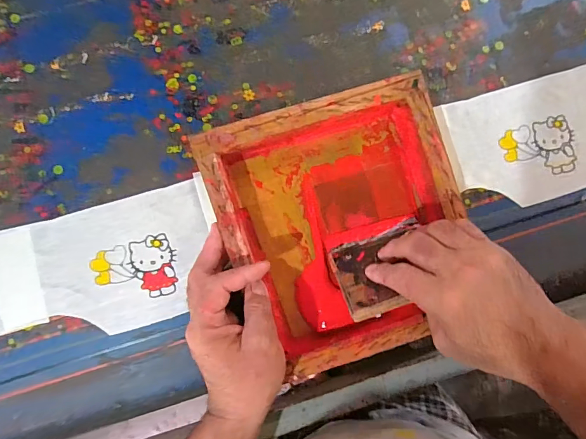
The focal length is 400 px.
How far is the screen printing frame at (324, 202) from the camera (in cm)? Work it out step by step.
Opposite edges: (298, 103), (382, 352)
True span ≈ 27.3 cm
Apparent span = √((382 − 298)² + (352 − 103)²) = 263 px
Depth = focal length × true span ÷ apparent span = 400 × 27.3 ÷ 263 = 41.5 cm
